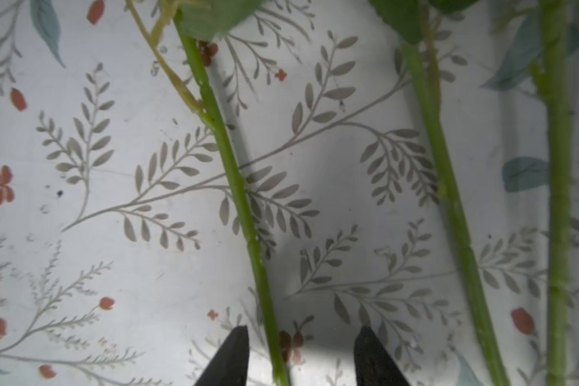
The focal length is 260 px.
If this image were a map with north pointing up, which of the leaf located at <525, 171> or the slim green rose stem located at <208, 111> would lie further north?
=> the slim green rose stem
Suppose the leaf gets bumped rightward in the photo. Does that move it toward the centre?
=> no
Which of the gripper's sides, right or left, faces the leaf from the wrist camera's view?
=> right
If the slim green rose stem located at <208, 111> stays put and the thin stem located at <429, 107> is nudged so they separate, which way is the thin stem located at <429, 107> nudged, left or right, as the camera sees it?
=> right
